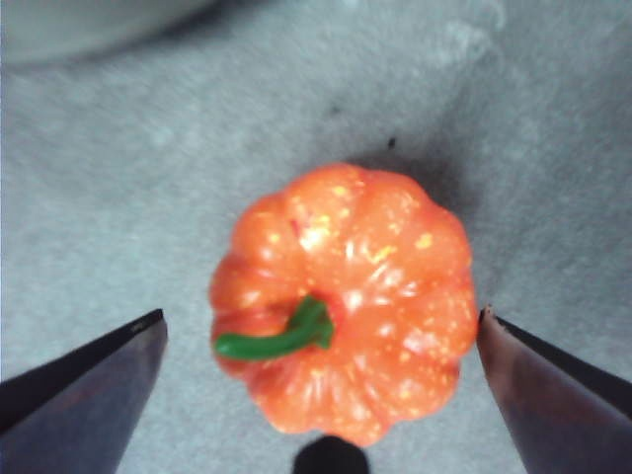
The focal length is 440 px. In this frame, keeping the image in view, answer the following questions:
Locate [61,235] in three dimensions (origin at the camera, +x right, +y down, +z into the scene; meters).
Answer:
(-0.105, 0.000, 0.179)

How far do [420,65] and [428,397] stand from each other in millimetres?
117

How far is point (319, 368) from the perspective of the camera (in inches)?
4.67

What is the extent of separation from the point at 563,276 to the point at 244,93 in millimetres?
138

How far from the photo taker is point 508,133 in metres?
0.165

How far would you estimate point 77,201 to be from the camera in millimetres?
178

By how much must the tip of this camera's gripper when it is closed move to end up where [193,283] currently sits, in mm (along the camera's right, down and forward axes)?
(-52, -7, 42)

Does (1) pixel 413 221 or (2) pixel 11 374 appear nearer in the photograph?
(1) pixel 413 221

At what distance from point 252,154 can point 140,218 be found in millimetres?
51

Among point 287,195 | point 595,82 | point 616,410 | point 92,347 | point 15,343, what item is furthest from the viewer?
point 15,343

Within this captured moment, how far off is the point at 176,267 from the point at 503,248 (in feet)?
0.413

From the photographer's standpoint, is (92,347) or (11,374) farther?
(11,374)

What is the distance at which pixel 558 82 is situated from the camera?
0.535 ft

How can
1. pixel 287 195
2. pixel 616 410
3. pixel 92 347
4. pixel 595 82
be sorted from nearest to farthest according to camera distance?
pixel 616 410
pixel 92 347
pixel 287 195
pixel 595 82

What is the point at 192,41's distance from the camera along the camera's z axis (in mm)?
172

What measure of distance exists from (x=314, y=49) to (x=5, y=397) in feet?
0.473

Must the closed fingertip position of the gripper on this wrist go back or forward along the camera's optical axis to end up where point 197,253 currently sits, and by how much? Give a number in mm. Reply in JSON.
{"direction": "forward", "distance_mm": 42}

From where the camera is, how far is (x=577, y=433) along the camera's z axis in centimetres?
9.1

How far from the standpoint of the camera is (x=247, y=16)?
171mm

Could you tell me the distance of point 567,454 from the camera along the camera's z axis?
0.094 metres

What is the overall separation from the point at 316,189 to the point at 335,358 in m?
0.046

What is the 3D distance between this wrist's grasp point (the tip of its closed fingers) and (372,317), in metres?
0.021

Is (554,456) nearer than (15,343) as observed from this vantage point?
Yes

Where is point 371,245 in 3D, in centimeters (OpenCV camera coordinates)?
(1.3, 0.3, 11.7)

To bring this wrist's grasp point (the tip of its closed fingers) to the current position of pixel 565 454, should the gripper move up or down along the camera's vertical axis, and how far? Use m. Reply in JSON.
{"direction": "down", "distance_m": 0.021}

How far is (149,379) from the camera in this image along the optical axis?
0.388 ft

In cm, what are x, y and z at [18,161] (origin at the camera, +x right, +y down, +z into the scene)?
(-12.3, -3.0, 17.9)
